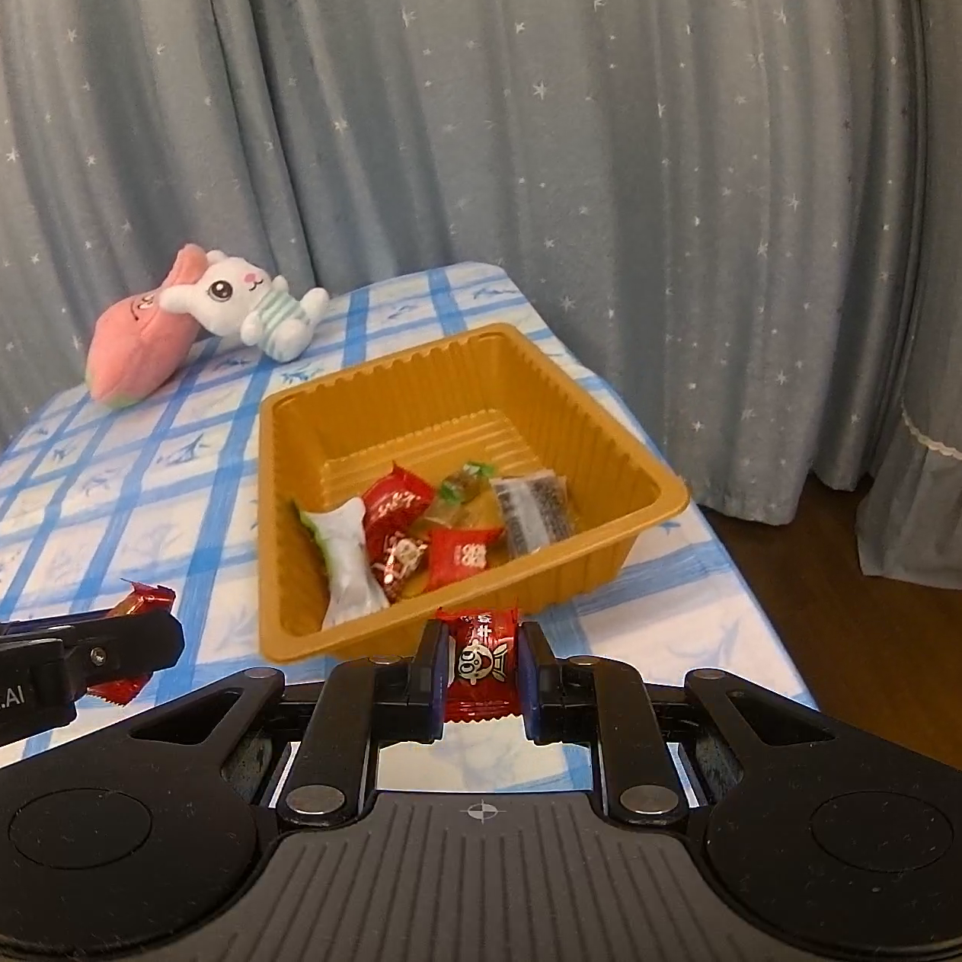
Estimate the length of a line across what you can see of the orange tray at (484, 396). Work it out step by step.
Physical size ≈ 21.2 cm
Edges: (258, 551), (625, 427)
Apparent size = √((625 − 258)² + (551 − 427)²) = 387 px
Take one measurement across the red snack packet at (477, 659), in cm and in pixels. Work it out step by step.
Physical size ≈ 2.6 cm
Edges: (477, 611), (479, 720)
Apparent size = √((479 − 477)² + (720 − 611)²) = 109 px
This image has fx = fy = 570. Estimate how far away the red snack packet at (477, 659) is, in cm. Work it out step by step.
Depth = focal length × physical size ÷ apparent size = 570 × 2.6 ÷ 109 = 13.6 cm
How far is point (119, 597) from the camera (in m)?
0.373
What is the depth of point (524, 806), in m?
0.057
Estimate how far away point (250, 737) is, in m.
0.071
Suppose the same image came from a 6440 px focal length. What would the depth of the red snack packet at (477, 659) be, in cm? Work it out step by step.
Depth = focal length × physical size ÷ apparent size = 6440 × 2.6 ÷ 109 = 153.6 cm
